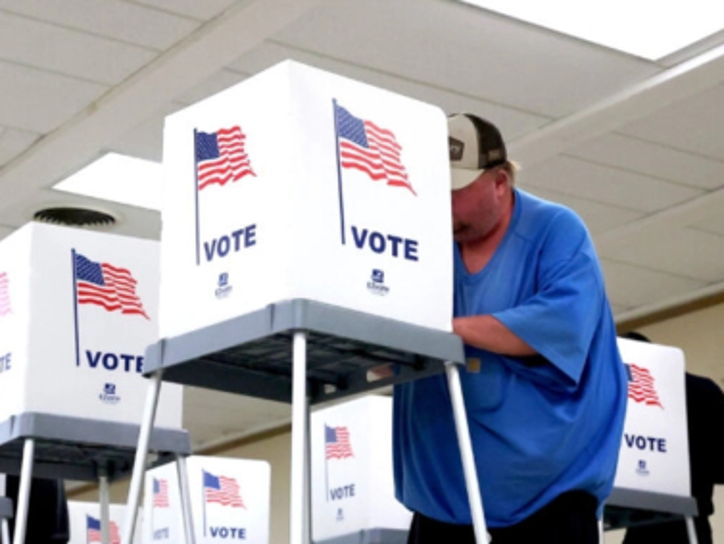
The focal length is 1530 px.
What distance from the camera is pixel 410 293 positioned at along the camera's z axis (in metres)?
2.08

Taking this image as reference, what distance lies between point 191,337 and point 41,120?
353cm

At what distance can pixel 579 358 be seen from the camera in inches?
83.8

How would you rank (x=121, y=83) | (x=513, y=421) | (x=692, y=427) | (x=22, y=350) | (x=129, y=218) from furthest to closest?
(x=129, y=218)
(x=121, y=83)
(x=692, y=427)
(x=22, y=350)
(x=513, y=421)

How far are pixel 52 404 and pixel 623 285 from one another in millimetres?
4796

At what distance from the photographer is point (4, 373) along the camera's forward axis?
9.65ft

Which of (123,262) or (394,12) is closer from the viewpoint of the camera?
(123,262)

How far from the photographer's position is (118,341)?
300cm

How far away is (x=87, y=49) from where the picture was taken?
16.0 ft

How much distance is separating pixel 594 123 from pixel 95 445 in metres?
2.95

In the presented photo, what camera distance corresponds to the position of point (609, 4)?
4.60 metres

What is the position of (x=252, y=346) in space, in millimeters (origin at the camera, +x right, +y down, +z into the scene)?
(-147, 100, 2042)

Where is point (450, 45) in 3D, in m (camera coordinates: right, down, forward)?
(0.28, -0.71, 4.81)

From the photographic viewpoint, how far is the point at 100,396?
294 centimetres

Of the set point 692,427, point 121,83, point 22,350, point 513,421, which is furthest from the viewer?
point 121,83

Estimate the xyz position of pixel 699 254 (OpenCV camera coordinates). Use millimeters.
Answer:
(1493, -76, 6816)

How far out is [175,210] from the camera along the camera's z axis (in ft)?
7.12

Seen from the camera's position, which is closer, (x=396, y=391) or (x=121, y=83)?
(x=396, y=391)

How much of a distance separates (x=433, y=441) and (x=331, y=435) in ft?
9.46

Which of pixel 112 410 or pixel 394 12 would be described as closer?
pixel 112 410

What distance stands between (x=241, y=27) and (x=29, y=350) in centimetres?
203

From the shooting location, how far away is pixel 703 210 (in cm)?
624

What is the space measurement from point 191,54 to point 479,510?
3162mm
